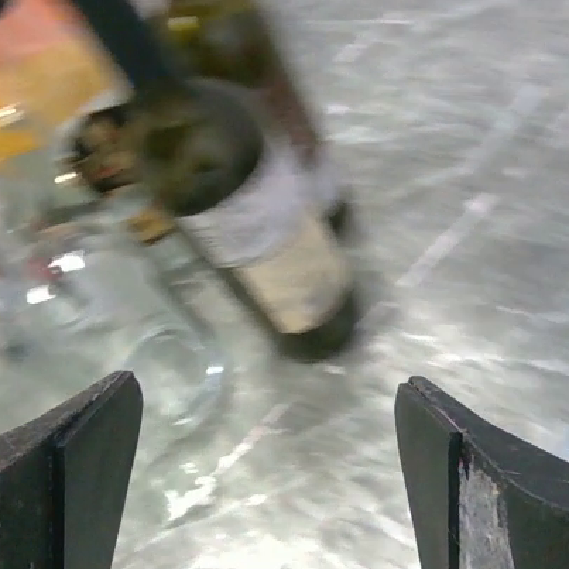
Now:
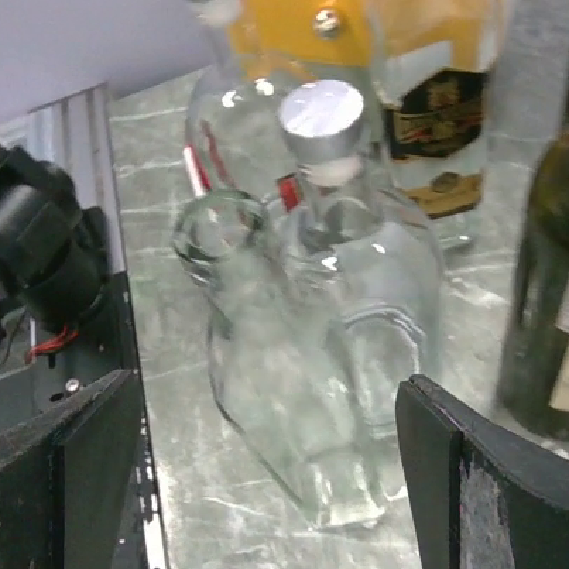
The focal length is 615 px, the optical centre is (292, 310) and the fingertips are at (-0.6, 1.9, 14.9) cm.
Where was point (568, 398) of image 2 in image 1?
[289, 320]
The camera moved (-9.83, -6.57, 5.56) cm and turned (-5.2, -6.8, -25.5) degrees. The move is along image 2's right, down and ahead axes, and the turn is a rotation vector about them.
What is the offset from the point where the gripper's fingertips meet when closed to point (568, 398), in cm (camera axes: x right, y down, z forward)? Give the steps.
In image 1: (289, 320)
Lens distortion: small
Without the rotation = (289, 320) rotated by (5.2, 6.8, 25.5) degrees = (368, 280)
Parallax in x = 368 - 568 = -200 px
Pixels from centre = 368 - 292 = 76 px
Depth = (focal length * move right - pixels from centre * move ahead) / parallax = (615 * (-9.83) - 76 * 5.56) / (-200) = (-6045.45 - 422.56) / (-200) = -6468.01 / (-200) = 32.3 cm
Right of the camera: about 14.7 cm
Down from the camera: about 4.7 cm
From the fingertips = (right, down, depth) - fingertips = (14.7, 4.7, 32.3) - (-0.6, 1.9, 14.9) = (15.3, 2.8, 17.4) cm
Between the fingers? no
